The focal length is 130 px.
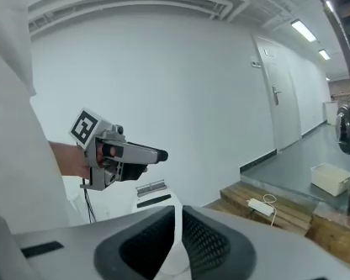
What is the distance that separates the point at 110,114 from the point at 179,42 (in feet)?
3.65

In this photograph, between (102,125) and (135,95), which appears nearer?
(102,125)

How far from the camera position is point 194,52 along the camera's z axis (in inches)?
52.35

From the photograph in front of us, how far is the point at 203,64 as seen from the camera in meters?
1.37

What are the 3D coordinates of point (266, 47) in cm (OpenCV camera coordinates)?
(170.2, -177.3, 177.0)

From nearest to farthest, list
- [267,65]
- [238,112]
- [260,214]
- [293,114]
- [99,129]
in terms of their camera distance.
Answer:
[99,129] → [260,214] → [238,112] → [267,65] → [293,114]

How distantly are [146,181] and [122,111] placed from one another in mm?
705

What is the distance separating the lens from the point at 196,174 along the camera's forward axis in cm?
135.6

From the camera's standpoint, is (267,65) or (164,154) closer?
(164,154)

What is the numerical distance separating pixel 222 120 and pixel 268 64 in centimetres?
158.1

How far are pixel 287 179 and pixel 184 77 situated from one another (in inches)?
62.83

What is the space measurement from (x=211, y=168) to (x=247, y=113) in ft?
2.98

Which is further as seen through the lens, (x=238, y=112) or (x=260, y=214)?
(x=238, y=112)

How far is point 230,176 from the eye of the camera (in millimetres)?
1505

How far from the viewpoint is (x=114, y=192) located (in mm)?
1100

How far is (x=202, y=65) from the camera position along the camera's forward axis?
1.36 m

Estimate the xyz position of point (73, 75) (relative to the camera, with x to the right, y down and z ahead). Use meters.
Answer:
(-0.980, -0.633, 0.971)

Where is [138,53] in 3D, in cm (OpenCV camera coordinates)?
(-38.0, -89.5, 114.9)

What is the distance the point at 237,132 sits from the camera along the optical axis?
1.52m

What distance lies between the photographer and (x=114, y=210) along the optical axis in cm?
109.5

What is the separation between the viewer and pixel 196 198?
1.36 metres

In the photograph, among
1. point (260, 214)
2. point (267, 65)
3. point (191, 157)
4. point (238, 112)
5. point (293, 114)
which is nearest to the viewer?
point (260, 214)

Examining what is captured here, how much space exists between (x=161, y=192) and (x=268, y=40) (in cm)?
331.6
